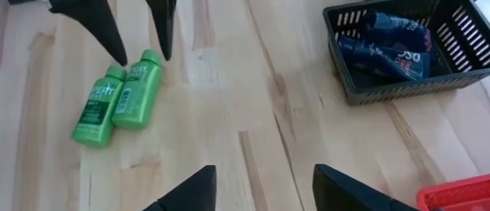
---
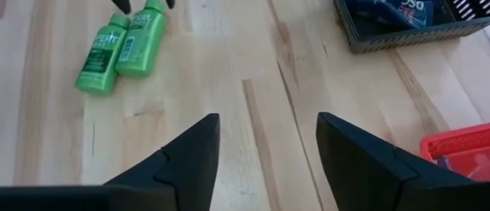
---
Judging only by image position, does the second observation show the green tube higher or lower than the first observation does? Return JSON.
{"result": "higher"}
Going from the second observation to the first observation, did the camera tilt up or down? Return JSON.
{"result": "up"}
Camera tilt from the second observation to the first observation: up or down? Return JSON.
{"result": "up"}
